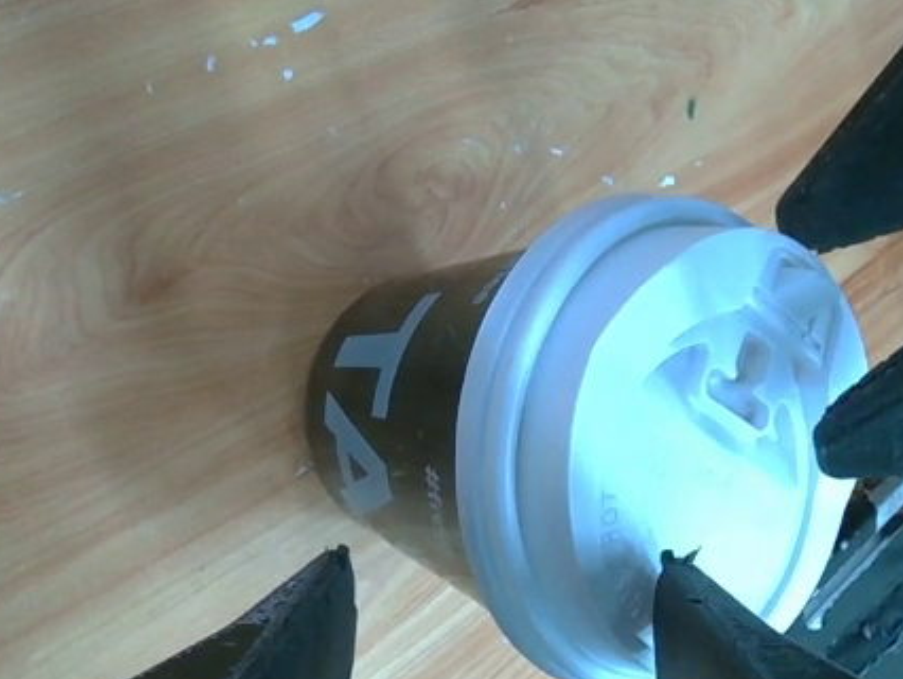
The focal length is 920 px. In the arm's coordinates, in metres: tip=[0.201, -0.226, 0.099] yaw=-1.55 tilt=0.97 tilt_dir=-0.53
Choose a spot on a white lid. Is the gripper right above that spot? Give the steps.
White lid: pixel (647, 457)
Going straight down, the gripper lands at: (504, 572)
Gap right in the picture ≈ 0.017 m
Gap up in the picture ≈ 0.020 m
Picture right, in the arm's axes = (cos(yaw), sin(yaw)) = (cos(-1.55), sin(-1.55)) = (0.021, -1.000)
Picture up, in the arm's axes = (-sin(yaw), cos(yaw)) = (1.000, 0.021)
Move = gap right × picture right + gap up × picture up = 0.017 × (0.021, -1.000) + 0.020 × (1.000, 0.021) = (0.020, -0.017) m
Goal = tip + move = (0.201, -0.226) + (0.020, -0.017) = (0.221, -0.243) m
Length of the move = √(0.020² + (-0.017)²) = 0.026 m
Lined up (within 0.02 m)? 0.026 ≥ 0.02, so no
